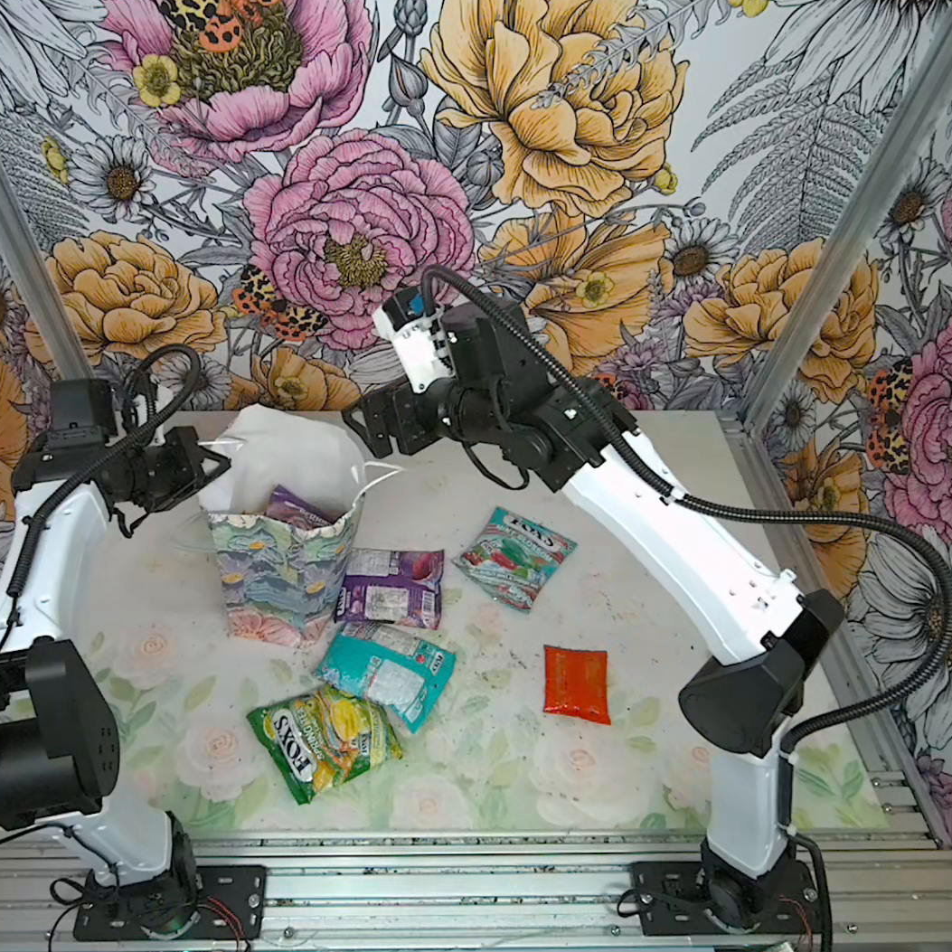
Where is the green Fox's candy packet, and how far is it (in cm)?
(330, 730), 84.5 cm
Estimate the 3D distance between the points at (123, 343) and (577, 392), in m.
0.92
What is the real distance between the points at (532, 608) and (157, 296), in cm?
75.0
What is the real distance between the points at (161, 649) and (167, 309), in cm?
53.3
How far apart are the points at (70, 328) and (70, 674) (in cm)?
83.8
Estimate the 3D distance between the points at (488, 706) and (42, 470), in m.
0.61
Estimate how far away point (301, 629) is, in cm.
93.3
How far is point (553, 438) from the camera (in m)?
0.52
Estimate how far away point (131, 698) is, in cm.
90.8
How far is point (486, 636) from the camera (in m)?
0.96
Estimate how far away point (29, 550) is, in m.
0.52
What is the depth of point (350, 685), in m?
0.87
